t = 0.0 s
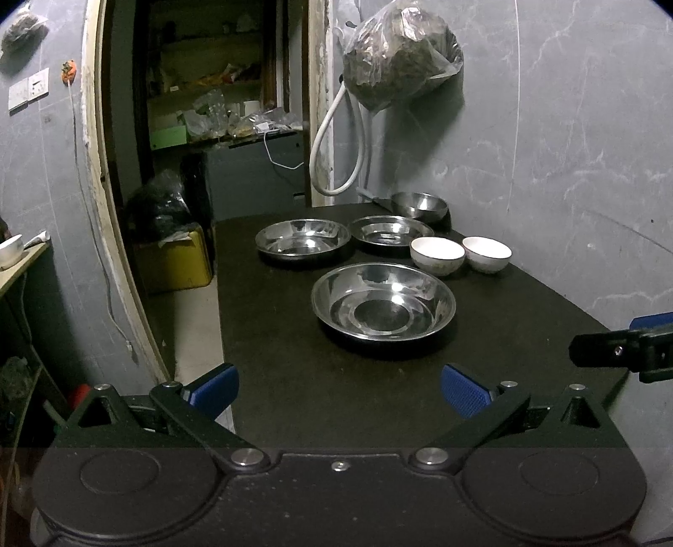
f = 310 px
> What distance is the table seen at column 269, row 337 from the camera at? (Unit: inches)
13.5 in
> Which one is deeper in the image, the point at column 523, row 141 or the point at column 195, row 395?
The point at column 523, row 141
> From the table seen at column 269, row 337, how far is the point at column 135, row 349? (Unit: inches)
38.7 in
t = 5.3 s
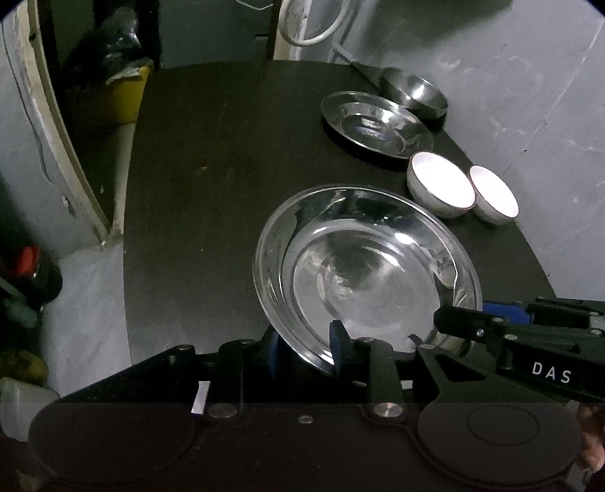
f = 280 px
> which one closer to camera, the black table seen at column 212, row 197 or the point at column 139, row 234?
The point at column 139, row 234
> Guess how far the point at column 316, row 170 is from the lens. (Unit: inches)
11.8 in
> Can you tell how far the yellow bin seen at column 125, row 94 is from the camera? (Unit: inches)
45.1 in
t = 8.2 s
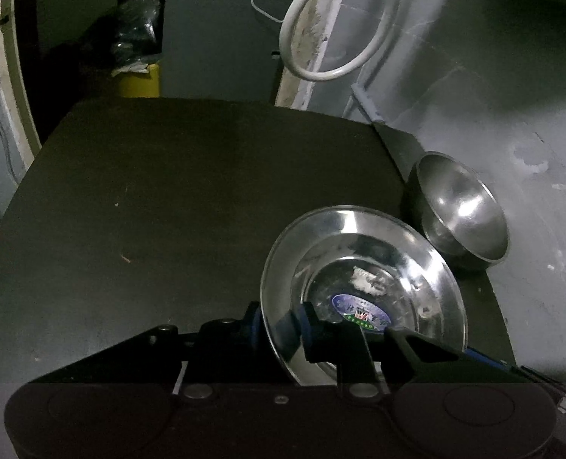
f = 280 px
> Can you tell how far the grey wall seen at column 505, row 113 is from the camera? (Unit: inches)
8.7 in
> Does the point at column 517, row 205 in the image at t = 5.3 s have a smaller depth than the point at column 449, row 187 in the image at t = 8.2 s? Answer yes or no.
No
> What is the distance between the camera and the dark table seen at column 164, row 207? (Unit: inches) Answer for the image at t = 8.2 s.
8.2 in
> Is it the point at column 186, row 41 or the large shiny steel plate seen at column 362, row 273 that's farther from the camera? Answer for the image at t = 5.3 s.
The point at column 186, row 41
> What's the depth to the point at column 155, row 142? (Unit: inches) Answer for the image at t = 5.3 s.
11.0 in
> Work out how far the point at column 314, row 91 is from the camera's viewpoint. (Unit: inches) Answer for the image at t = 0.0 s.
34.3 in
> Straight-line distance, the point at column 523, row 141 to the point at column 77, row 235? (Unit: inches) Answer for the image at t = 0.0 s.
47.2 in
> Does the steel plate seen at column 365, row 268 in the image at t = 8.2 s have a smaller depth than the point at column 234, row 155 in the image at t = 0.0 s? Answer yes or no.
Yes
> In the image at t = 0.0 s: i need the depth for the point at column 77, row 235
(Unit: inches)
28.7 in
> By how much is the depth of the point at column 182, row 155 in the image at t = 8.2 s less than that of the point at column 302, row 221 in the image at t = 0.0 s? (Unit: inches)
13.2 in
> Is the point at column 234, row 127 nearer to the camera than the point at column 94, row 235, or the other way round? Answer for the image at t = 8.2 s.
The point at column 94, row 235
